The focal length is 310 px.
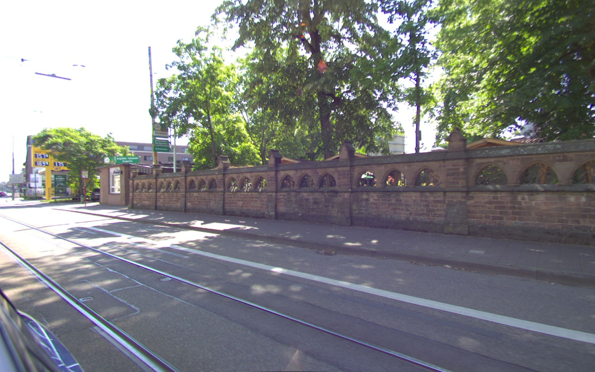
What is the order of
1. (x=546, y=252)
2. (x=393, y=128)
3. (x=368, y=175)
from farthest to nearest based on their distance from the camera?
1. (x=393, y=128)
2. (x=368, y=175)
3. (x=546, y=252)

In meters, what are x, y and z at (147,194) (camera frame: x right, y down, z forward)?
(-9.59, 0.58, 20.33)

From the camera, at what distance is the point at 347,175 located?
10.5m

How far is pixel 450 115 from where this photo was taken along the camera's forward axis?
1023 inches

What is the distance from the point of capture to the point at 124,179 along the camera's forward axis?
83.8 ft

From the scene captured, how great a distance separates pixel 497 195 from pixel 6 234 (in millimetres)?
15585

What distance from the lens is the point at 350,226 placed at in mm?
10286

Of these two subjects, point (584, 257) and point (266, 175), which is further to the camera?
point (266, 175)

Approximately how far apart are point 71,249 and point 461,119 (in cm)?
3366

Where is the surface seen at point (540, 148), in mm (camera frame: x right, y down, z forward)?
(5819, -824, 7267)

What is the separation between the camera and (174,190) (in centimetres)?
1829

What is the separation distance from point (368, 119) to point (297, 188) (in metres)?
6.19

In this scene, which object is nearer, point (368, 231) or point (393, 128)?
point (368, 231)

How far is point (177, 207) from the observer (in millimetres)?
17853

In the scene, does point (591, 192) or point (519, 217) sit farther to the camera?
point (519, 217)

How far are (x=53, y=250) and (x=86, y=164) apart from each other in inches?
1333

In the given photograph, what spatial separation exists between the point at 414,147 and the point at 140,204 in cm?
1780

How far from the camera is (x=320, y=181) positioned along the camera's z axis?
1143 cm

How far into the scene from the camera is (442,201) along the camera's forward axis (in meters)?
8.57

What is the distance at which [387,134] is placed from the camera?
1807 cm

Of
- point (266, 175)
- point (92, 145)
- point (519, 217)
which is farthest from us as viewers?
point (92, 145)

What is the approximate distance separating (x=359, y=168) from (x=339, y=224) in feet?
6.44

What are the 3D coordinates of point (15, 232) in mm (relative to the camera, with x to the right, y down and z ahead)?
(-10502, 1759, 11727)
